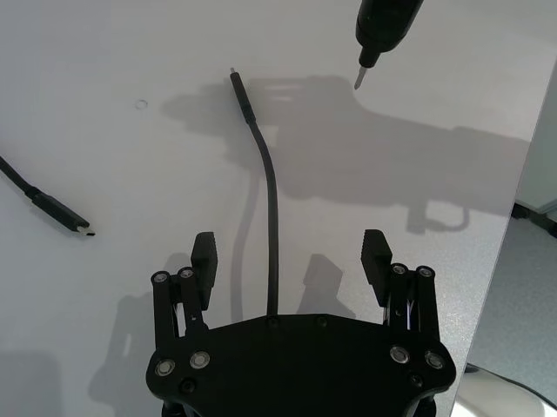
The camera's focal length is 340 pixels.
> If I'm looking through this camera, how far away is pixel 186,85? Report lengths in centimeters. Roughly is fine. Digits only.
23
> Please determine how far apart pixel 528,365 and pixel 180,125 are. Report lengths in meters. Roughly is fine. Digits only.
1.28
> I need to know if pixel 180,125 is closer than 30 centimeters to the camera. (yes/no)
yes
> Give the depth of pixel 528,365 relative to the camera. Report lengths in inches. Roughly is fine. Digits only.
41
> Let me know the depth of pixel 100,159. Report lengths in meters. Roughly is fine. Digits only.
0.20
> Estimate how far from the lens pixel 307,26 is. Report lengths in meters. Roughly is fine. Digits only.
0.26
